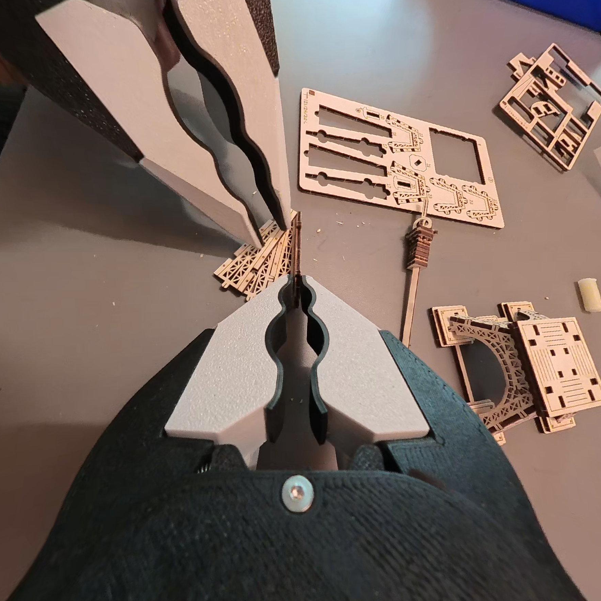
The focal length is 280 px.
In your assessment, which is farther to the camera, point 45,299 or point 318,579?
point 45,299

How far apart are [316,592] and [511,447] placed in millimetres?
181

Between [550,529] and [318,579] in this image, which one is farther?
[550,529]

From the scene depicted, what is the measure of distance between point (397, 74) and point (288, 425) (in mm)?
295

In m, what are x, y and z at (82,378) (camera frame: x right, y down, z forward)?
(-0.096, 0.034, 0.120)

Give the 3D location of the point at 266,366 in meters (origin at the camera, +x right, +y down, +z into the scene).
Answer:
(-0.010, 0.019, 0.080)

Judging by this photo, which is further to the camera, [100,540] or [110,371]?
[110,371]

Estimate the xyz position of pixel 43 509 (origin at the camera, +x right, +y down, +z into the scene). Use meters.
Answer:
(-0.099, 0.080, 0.104)

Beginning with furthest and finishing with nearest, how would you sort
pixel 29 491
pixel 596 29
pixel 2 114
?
pixel 596 29 → pixel 2 114 → pixel 29 491

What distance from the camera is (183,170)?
0.109 m

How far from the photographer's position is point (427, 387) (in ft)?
0.246

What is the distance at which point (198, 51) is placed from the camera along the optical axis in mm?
99

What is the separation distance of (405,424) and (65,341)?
0.142 meters

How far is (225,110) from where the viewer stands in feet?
0.441

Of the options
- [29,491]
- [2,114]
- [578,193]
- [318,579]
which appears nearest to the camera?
[318,579]

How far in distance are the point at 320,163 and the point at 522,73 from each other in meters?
0.280

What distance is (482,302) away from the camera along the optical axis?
19.2 centimetres

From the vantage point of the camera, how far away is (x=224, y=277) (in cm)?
14.7

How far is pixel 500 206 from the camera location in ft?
0.729

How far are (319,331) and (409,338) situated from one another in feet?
0.306

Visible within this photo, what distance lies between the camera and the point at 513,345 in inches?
5.84

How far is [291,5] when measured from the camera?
0.232m

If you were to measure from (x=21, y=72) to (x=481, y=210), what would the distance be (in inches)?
10.24
